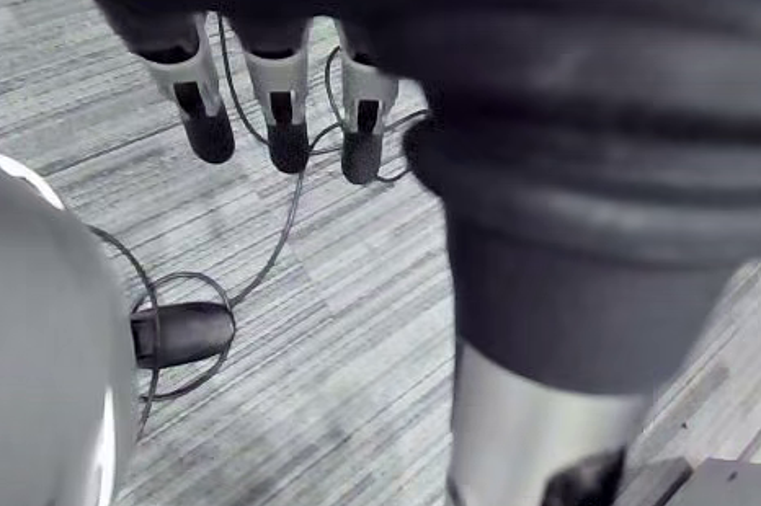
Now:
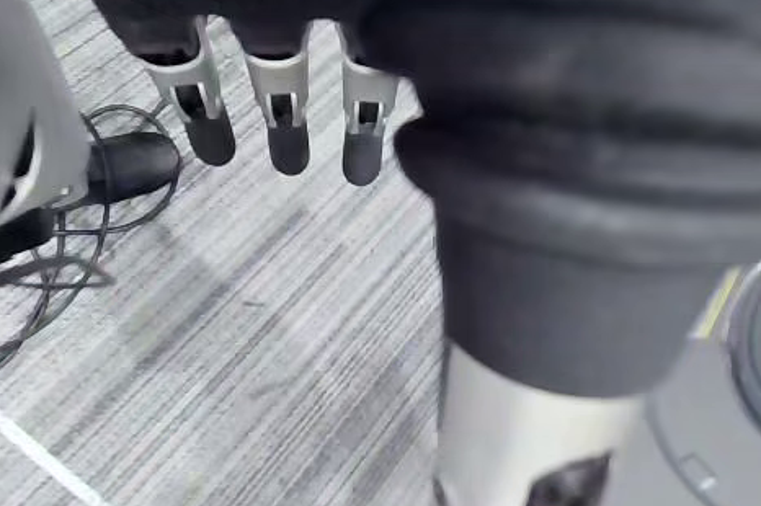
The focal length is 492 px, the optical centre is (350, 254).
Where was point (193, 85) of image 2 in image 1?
on the gripper
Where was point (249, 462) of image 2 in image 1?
out of view
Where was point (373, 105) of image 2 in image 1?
on the gripper
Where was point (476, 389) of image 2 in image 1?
on the gripper
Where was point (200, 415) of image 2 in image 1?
out of view
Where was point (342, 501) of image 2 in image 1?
out of view
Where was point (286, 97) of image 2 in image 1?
on the gripper
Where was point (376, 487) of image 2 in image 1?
out of view
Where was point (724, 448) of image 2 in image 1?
out of view
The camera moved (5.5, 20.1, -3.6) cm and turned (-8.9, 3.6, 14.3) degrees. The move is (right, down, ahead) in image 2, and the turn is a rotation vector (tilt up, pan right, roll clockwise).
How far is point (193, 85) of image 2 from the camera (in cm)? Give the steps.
Match in image 1: it moves with the camera, so can't triangulate
Depth by eye ≈ 13.8 cm
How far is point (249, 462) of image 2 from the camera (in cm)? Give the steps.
Match in image 1: out of view, so can't triangulate
Depth by eye ≈ 56.9 cm
